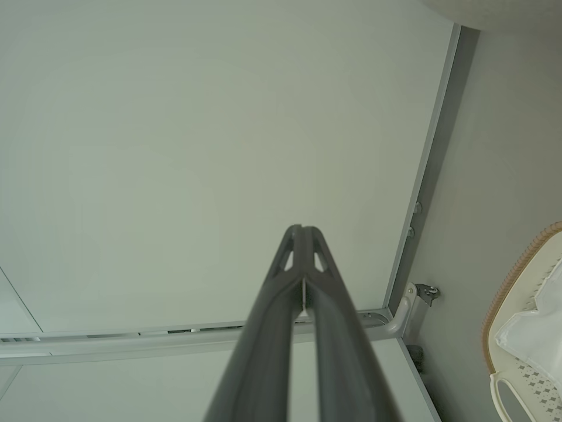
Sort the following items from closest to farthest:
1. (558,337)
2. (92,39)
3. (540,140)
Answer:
(558,337) → (540,140) → (92,39)

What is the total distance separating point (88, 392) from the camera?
2.558ft

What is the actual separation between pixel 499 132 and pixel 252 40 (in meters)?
0.57

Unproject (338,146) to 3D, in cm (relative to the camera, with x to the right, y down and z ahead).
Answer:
(14.8, -16.4, 73.5)

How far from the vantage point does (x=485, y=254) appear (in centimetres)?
64.3

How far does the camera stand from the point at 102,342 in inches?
36.24

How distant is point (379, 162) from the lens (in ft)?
2.48

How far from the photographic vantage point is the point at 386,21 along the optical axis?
61.3cm

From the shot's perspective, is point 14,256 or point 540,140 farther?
point 14,256

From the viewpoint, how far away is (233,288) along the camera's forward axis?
36.86 inches

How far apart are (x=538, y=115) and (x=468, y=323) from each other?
0.50 meters

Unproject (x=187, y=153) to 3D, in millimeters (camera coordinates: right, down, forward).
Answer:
(-231, -143, 728)

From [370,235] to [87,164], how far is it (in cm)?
79.1

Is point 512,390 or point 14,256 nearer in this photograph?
point 512,390

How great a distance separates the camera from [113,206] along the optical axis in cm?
77.3

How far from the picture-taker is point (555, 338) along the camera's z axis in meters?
0.38

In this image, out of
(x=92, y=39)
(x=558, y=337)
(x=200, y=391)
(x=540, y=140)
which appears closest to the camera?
(x=558, y=337)

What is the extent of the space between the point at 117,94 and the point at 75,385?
817 mm

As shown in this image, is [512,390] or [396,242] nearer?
[512,390]

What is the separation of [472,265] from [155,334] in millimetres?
1018

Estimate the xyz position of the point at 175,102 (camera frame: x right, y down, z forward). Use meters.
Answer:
(-0.239, -0.247, 0.674)

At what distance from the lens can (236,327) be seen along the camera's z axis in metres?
1.01

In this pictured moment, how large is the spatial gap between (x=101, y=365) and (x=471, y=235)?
113.6 cm
